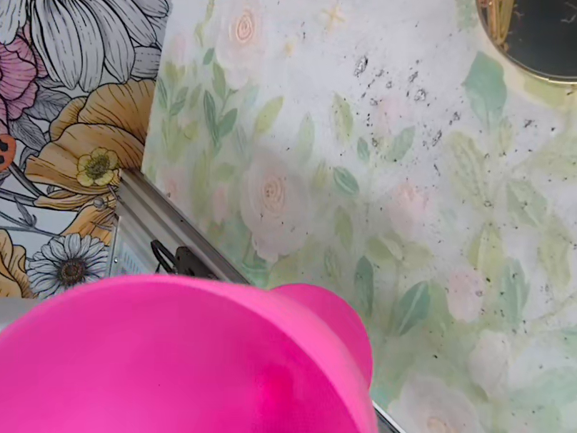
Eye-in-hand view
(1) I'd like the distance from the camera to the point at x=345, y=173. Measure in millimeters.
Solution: 434 millimeters
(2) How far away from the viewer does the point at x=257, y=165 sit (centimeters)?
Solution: 53.3 centimeters
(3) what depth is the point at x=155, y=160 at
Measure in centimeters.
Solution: 71.2 centimeters
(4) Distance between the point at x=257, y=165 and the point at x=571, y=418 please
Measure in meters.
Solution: 0.369 meters
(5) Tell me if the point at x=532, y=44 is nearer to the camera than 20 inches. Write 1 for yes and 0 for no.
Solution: 1
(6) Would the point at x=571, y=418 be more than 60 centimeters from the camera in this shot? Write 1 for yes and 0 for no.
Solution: 0
